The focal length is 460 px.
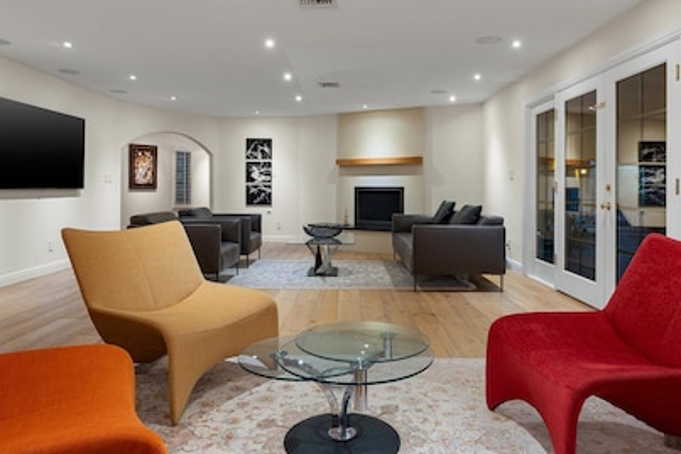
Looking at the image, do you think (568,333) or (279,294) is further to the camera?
(279,294)

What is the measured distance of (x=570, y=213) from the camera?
14.8 feet

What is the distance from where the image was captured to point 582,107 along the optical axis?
4178mm

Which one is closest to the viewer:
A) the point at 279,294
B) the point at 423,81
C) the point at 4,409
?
the point at 4,409

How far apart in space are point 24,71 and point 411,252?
4719 mm

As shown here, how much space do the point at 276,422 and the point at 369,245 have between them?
5527 millimetres

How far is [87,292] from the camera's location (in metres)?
2.38

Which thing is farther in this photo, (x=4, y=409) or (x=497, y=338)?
(x=497, y=338)

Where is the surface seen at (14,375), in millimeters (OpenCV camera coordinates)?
(-1105, 493, 1667)

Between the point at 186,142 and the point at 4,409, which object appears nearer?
the point at 4,409

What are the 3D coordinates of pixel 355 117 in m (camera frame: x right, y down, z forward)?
(0.29, -2.00, 8.15)

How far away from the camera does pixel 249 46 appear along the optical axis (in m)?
4.33

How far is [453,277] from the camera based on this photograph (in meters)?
5.50

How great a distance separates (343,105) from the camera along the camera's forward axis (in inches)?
296

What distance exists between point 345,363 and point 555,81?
13.4 ft

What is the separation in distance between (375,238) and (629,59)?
186 inches

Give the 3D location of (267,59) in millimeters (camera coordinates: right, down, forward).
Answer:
(-768, -1798, 4790)

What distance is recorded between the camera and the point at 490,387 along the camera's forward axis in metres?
2.22

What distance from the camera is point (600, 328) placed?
2.18m

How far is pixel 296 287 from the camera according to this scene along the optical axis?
4.93m

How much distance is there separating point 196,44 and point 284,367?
3566mm

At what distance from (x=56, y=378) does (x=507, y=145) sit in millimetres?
5594

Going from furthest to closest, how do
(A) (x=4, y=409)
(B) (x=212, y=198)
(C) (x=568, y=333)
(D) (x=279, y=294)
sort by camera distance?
1. (B) (x=212, y=198)
2. (D) (x=279, y=294)
3. (C) (x=568, y=333)
4. (A) (x=4, y=409)
